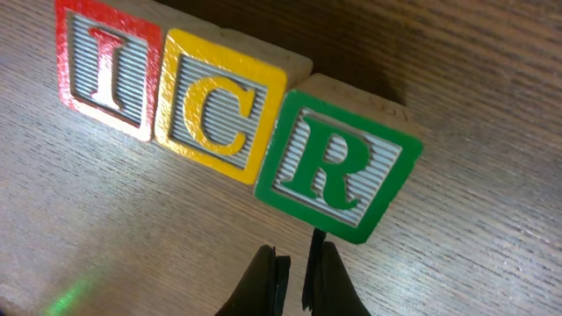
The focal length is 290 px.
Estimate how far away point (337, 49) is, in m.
0.08
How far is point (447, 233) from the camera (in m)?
0.09
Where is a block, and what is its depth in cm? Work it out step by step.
Position in the image: (342, 154)
Edges: (275, 131), (401, 184)
Apparent size = √((401 − 275)² + (184 − 131)²) = 137 px
Actual size ≈ 2.9 cm
Depth = focal length × actual size / apparent size = 290 × 2.9 / 137 = 6.1 cm
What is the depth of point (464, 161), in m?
0.08
